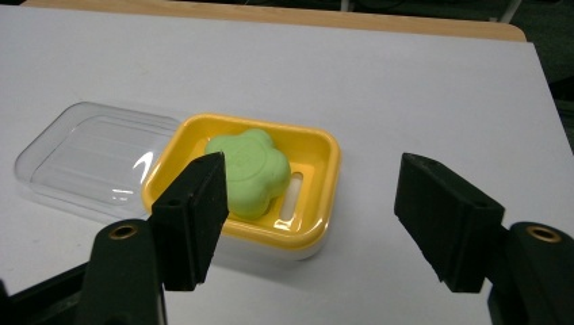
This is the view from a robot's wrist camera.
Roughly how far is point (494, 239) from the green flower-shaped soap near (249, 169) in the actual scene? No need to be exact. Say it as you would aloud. fifteen centimetres
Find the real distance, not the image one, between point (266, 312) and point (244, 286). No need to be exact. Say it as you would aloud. two centimetres
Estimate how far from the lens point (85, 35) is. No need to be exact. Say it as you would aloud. forty centimetres
